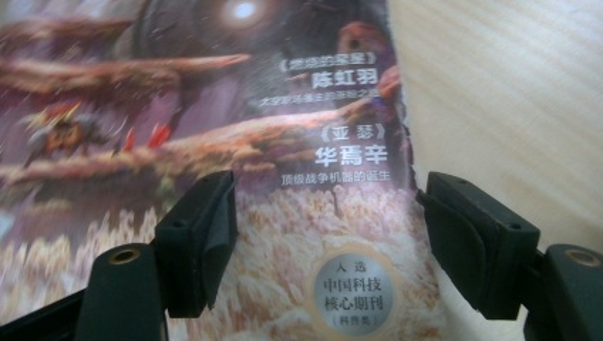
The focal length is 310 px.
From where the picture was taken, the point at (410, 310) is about 8.8 cm away.
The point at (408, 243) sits 9.4 cm from the camera.
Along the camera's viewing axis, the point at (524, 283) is 6.6 cm out.
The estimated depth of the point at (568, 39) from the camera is 14.0 cm.
